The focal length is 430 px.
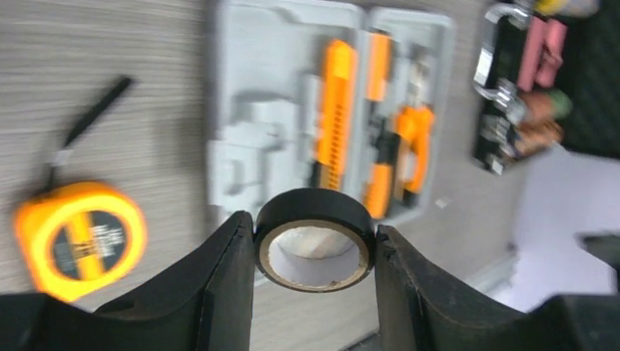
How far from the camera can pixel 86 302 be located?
26.6 cm

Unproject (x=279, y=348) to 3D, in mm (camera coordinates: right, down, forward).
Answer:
(-28, 162, 408)

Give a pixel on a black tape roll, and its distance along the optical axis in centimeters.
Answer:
(315, 238), 15.1 centimeters

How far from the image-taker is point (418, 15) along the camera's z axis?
0.363 meters

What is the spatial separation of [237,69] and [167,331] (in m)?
0.245

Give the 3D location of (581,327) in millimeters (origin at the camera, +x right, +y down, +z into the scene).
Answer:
(21, 12, 32)

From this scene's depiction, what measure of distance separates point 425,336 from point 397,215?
1.235 ft

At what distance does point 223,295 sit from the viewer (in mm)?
85

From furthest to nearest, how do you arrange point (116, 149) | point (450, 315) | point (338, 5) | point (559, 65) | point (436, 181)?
point (559, 65) > point (436, 181) > point (338, 5) > point (116, 149) > point (450, 315)

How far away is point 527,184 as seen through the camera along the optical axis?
2.445 ft

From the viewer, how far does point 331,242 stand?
0.151 m

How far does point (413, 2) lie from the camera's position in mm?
388

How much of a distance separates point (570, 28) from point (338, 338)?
54.0 centimetres

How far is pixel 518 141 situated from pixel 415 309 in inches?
21.79

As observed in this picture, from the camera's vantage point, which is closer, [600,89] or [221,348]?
[221,348]

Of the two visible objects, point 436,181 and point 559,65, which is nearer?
point 436,181

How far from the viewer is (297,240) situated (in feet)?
0.495

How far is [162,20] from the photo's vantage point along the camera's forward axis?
9.66 inches
